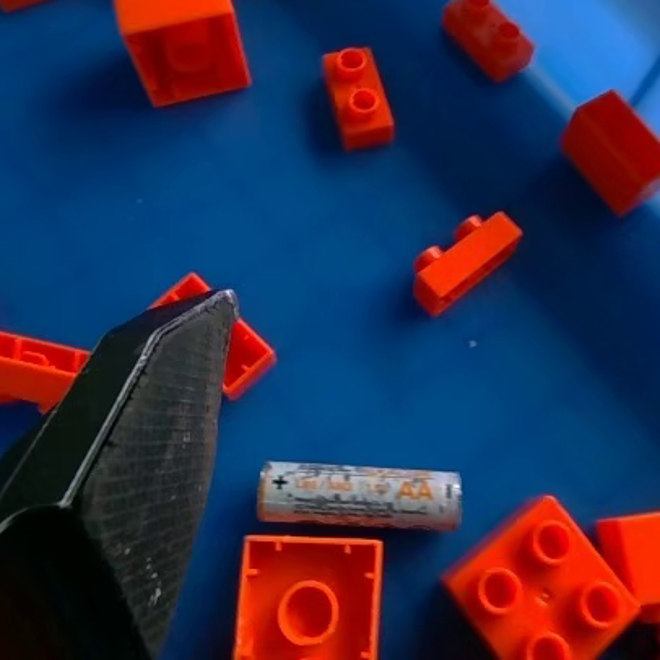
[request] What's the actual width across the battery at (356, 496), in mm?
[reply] About 13 millimeters.
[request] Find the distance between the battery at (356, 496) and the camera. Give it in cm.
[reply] About 14.5 centimeters.
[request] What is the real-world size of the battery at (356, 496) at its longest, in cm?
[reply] About 4.6 centimeters.
